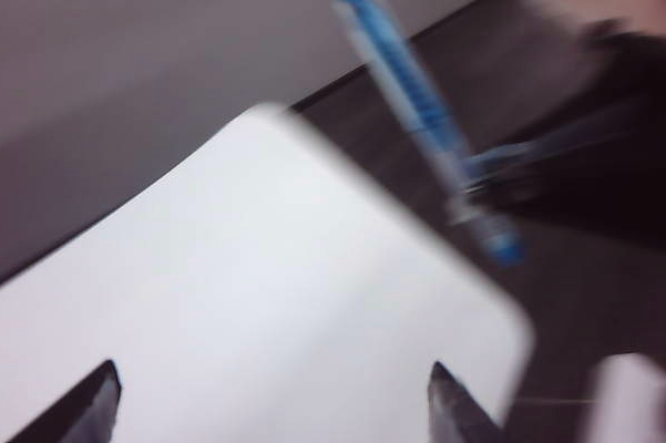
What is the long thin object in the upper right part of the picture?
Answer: A blue pen
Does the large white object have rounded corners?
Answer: Yes, it does
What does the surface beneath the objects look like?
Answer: A dark, nearly black surface
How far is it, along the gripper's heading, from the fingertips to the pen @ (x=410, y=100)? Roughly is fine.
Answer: 4 inches.
